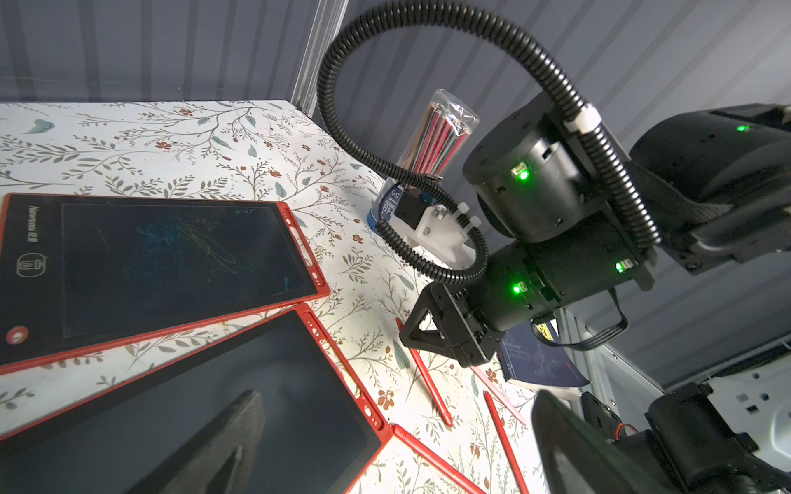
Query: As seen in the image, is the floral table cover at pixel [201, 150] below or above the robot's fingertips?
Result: The floral table cover at pixel [201, 150] appears above the robot's fingertips in the image.
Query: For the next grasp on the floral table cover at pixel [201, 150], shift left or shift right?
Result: Left.
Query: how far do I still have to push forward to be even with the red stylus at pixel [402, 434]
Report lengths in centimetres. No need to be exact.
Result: 9 centimetres.
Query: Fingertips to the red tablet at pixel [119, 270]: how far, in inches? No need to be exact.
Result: 10 inches.
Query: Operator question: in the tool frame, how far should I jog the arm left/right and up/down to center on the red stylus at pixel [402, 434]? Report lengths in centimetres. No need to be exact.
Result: 1 centimetre right, 16 centimetres down.
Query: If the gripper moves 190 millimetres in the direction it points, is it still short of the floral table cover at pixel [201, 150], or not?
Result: Yes.
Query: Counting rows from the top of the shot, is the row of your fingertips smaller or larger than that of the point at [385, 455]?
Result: The row number is smaller for the fingertips.
